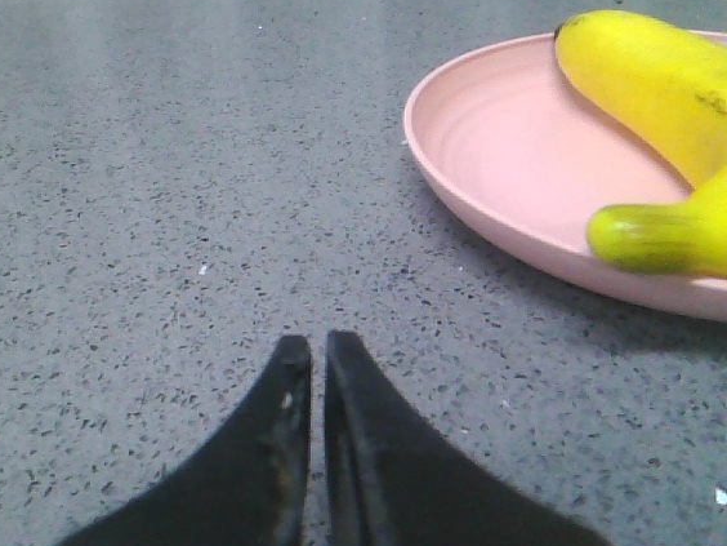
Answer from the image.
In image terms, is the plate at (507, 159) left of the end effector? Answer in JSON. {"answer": false}
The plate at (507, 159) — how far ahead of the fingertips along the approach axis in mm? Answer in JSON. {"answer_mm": 160}
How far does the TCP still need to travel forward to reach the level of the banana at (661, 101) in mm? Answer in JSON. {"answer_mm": 135}
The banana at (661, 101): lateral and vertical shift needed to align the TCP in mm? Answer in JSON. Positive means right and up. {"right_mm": 128, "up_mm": 33}
